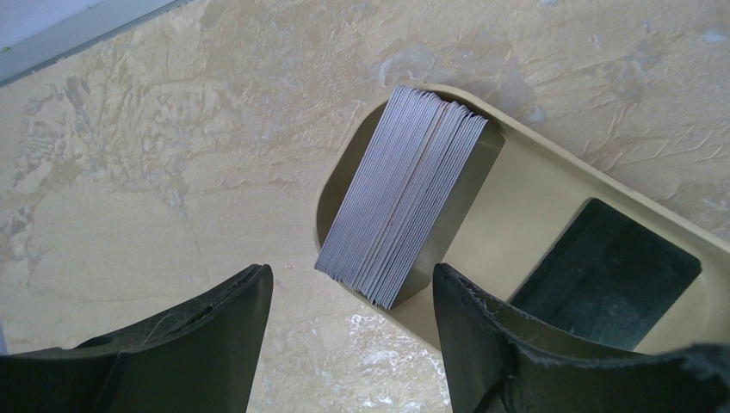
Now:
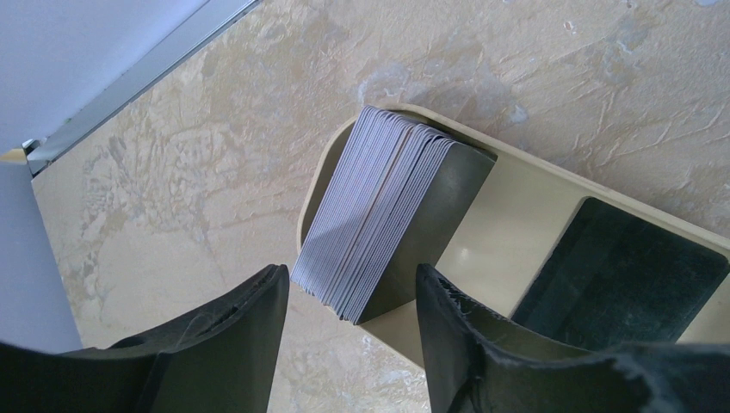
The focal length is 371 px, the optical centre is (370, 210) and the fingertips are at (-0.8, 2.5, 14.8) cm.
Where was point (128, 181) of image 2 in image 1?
[88, 130]
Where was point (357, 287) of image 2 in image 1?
[390, 271]
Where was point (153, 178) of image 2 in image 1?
[122, 130]
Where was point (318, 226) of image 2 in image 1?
[351, 202]
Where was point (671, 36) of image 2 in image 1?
[678, 64]
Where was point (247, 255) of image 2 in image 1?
[231, 225]
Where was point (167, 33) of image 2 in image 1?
out of view
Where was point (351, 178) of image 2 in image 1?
[384, 157]
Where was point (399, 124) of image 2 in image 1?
[434, 105]
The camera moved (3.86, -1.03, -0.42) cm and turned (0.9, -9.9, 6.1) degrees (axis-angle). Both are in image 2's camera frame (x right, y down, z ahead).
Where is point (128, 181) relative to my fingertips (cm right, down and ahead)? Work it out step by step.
Same point in image 1: (88, 130)
Lens distortion: small
Without the rotation = (88, 130) rotated by (-0.9, 9.9, -6.1) degrees = (173, 168)
Parallax in x = 173 - 128 = 45 px
Pixels from centre = 173 - 370 = -197 px
Depth = (focal length × move right - pixels from centre × move ahead) / parallax = (371 × 3.86 - (-197) × (-0.42)) / 45 = (1432.06 - 82.74) / 45 = 1349.32 / 45 = 30.0 cm
Right of the camera ≈ -19.8 cm
Down from the camera ≈ -2.3 cm
From the fingertips = (right, down, depth) - fingertips = (-19.8, -2.3, 30.0) - (-0.8, 2.5, 14.8) = (-19.0, -4.8, 15.2) cm
If I closed now, would that point be between the fingertips? no
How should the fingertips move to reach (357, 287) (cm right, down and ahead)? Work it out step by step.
Same point in image 1: (390, 271)
Lens distortion: small
Without the rotation = (390, 271) rotated by (-0.9, 9.9, -6.1) degrees = (463, 273)
Parallax in x = 463 - 357 = 106 px
Pixels from centre = 463 - 370 = 93 px
Depth = (focal length × move right - pixels from centre × move ahead) / parallax = (371 × 3.86 - 93 × (-0.42)) / 106 = (1432.06 - (-39.06)) / 106 = 1471.12 / 106 = 13.9 cm
Right of the camera = (x - centre x) × depth / focal length = (357 - 370) × 13.9 / 371 = -0.5 cm
Down from the camera = (y - centre y) × depth / focal length = (287 - 210) × 13.9 / 371 = 2.9 cm
From the fingertips = (right, down, depth) - fingertips = (-0.5, 2.9, 13.9) - (-0.8, 2.5, 14.8) = (0.3, 0.4, -0.9) cm
If I closed now, would that point be between the fingertips? yes
